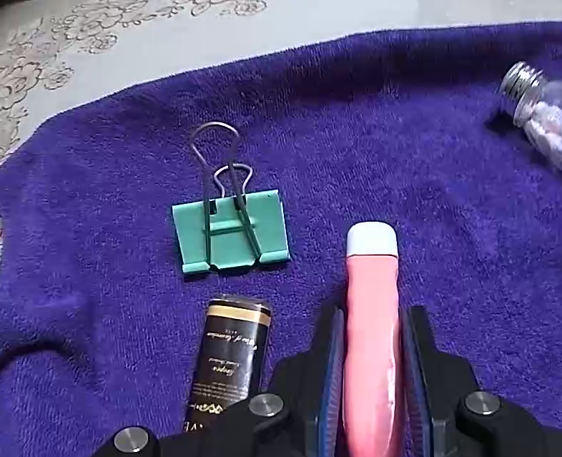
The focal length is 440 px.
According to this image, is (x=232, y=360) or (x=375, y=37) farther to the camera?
(x=375, y=37)

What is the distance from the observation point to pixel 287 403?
3.24 inches

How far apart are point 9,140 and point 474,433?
0.954 ft

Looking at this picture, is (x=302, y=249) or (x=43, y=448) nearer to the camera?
(x=43, y=448)

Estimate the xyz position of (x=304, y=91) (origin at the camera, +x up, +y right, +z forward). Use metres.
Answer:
(0.064, 0.010, 0.201)

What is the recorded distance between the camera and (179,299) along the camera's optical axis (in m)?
0.163

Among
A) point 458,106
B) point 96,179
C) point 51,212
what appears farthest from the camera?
point 458,106

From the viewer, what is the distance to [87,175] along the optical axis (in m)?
0.183

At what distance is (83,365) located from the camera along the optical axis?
0.457 feet

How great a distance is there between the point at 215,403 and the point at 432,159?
0.453 feet

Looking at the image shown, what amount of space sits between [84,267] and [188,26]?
20.3 centimetres

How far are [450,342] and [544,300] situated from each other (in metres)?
0.043

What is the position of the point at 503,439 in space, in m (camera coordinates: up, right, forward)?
(-0.037, 0.036, 0.062)

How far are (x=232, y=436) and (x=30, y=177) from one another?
146mm

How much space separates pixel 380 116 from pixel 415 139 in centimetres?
2.2

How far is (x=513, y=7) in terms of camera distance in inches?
11.22

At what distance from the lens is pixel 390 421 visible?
0.331 ft

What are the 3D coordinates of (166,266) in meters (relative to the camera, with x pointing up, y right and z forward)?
(-0.015, -0.046, 0.172)

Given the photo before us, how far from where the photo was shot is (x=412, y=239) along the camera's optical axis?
16.6cm

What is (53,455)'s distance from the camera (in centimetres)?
10.9

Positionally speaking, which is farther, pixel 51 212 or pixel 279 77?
pixel 279 77

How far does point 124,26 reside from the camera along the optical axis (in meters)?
0.307

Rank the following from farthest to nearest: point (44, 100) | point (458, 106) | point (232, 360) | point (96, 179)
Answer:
point (44, 100), point (458, 106), point (96, 179), point (232, 360)
